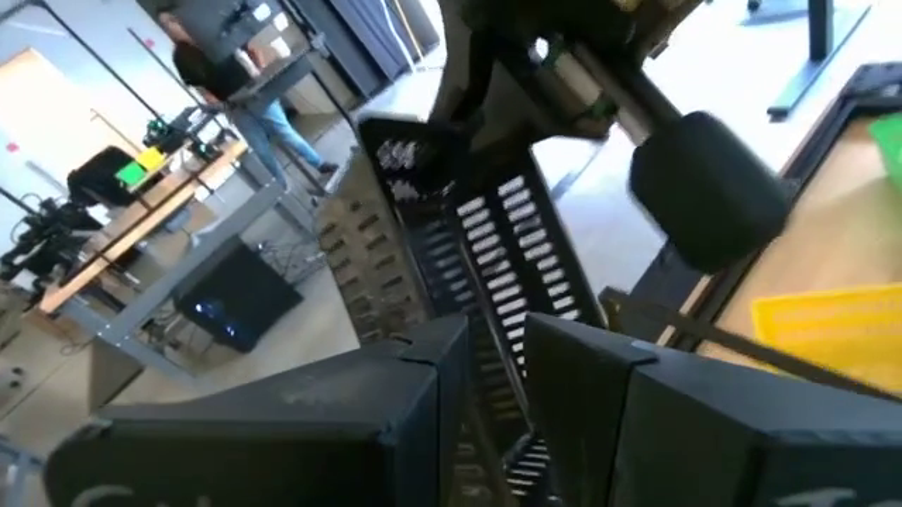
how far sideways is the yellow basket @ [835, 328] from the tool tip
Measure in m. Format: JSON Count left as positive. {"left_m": -0.312}
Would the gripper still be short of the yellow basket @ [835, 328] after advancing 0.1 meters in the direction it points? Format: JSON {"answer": true}
